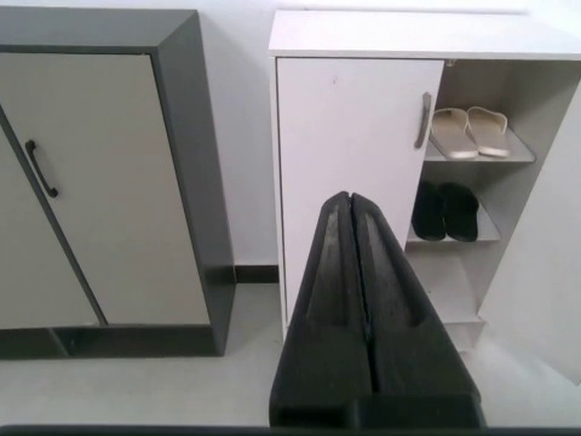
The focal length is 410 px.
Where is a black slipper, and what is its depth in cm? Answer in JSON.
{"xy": [460, 201], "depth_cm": 90.2}
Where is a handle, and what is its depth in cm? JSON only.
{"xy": [30, 145], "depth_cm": 62.6}
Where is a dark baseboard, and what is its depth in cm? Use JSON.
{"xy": [251, 273], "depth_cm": 116.3}
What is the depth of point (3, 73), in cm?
56.4
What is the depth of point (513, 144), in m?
0.76
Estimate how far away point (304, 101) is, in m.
0.59
